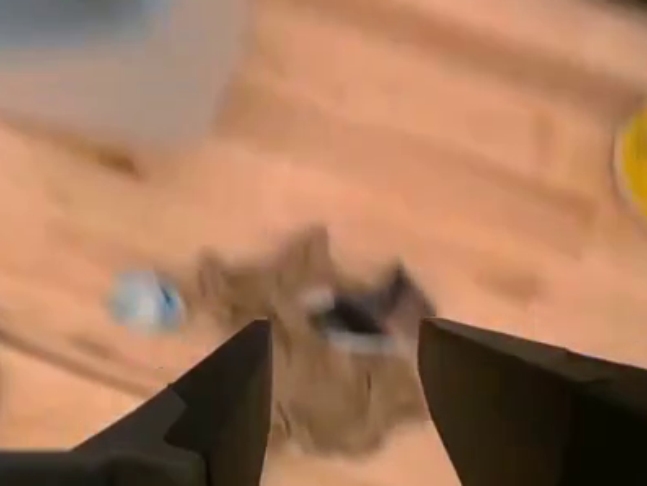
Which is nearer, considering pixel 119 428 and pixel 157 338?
pixel 119 428

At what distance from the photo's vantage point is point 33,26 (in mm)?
146

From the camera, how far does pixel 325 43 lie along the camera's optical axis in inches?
13.92

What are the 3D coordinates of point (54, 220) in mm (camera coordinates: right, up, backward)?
(-175, 14, -334)

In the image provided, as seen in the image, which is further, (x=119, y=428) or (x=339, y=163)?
(x=339, y=163)

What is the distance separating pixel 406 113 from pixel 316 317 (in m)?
0.146

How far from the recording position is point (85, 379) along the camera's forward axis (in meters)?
0.326

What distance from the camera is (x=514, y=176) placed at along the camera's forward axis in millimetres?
351

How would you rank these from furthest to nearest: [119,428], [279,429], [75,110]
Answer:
1. [279,429]
2. [75,110]
3. [119,428]

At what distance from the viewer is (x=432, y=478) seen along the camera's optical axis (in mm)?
331

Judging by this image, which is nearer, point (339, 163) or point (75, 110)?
point (75, 110)

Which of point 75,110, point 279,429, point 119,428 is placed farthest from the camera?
point 279,429

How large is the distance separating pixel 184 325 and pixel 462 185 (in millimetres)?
200

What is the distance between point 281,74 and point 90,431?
0.261 m

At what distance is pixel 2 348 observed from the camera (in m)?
0.325

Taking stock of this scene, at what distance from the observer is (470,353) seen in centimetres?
8.6

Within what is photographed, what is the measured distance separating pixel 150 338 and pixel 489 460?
0.950 ft

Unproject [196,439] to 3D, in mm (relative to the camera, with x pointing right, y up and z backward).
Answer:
(-15, -23, -62)

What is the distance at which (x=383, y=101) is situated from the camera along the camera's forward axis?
1.153 ft

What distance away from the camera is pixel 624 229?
0.352 m

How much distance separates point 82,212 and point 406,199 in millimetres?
211

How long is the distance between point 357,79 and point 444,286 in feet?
0.482

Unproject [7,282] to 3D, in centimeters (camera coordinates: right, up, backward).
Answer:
(-20.4, -2.6, -32.9)
